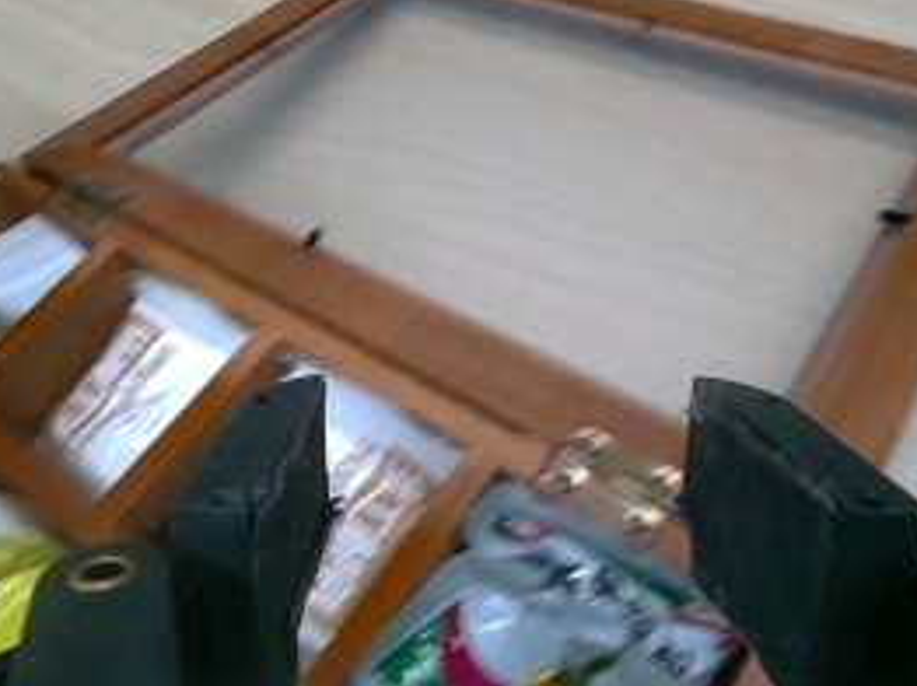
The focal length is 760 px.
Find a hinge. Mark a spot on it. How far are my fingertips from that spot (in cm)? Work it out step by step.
Where the fingertips would meet: pixel (499, 425), depth ≈ 11.2 cm
Hinge: pixel (614, 481), depth ≈ 14.8 cm
Forward = object depth − fingertip depth = 14.8 − 11.2 = 3.6 cm
Right of the fingertips ≈ 2.5 cm
Down from the fingertips ≈ 1.3 cm
Distance = √(forward² + right² + down²) = √(3.6² + 2.5² + 1.3²) = 4.6 cm
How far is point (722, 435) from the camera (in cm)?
8.9
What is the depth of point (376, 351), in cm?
17.6
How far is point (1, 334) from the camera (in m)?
0.21
